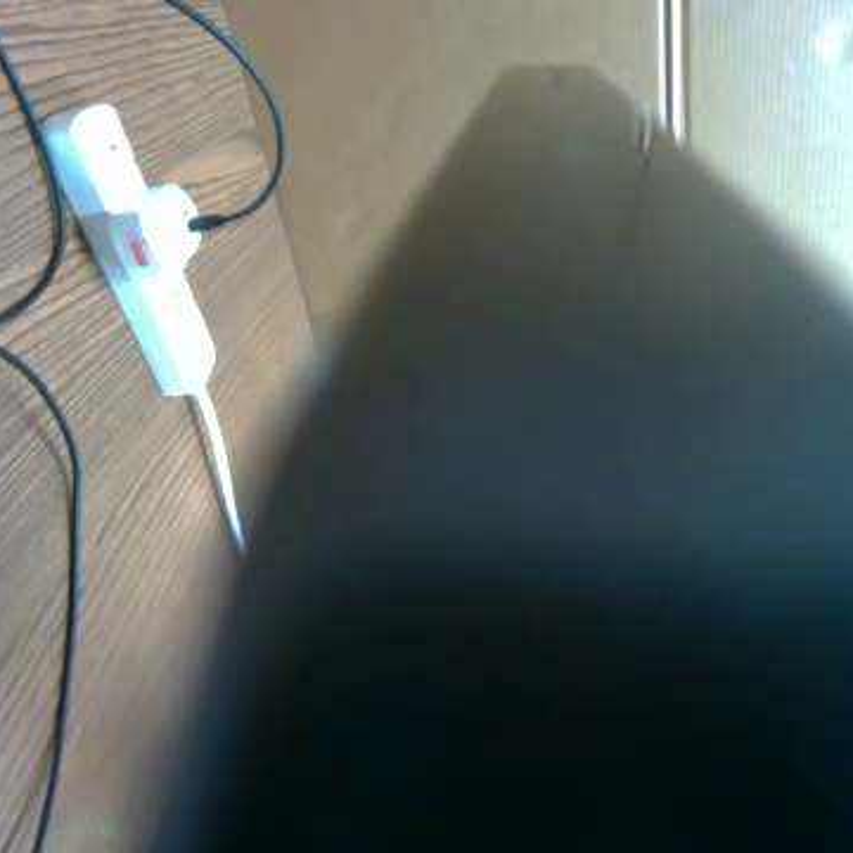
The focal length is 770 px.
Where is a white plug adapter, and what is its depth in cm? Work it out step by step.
Pixel: (133, 216)
Edges: (85, 108), (211, 371)
Size in pixels = sqrt((211 - 85)**2 + (371 - 108)**2) = 292 px
True size ~ 20.1 cm
Depth = focal length * true size / size in pixels = 770 * 20.1 / 292 = 53.0 cm
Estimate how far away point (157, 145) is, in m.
0.605
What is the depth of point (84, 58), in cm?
51.6
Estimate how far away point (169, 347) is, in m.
0.557
